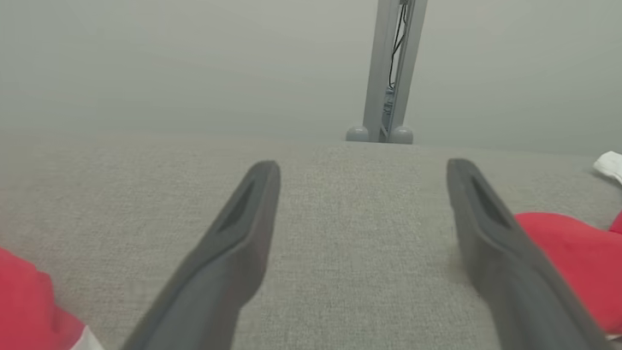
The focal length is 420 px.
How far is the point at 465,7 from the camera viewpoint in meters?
0.579

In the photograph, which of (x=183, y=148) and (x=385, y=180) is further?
(x=183, y=148)

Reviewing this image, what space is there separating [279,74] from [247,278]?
23.15 inches

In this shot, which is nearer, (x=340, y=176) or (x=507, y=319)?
(x=507, y=319)

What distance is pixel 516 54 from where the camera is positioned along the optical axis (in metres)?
0.610

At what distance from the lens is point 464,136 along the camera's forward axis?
70.2 centimetres

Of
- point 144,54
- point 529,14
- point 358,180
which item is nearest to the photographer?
point 358,180

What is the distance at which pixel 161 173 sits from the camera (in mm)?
346

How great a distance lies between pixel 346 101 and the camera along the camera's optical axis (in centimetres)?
66.7

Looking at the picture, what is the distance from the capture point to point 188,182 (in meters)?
0.334

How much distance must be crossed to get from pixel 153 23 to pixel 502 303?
25.38 inches

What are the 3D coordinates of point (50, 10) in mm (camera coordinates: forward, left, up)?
(609, 359, 228)

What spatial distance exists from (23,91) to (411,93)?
596 millimetres

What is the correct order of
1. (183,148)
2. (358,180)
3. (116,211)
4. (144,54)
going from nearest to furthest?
(116,211), (358,180), (183,148), (144,54)

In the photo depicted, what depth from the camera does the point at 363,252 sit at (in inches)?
10.53

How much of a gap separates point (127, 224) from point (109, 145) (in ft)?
0.411

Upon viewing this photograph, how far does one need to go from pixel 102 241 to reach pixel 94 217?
0.029 m

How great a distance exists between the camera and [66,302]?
0.236 m

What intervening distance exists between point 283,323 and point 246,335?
0.062 ft

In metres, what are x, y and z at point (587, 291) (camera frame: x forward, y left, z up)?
(0.213, -0.149, -0.064)

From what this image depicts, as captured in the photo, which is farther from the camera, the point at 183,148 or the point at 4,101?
the point at 4,101

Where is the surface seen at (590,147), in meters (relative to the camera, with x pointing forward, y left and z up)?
(0.691, -0.500, 0.047)

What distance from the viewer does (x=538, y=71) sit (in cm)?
62.3
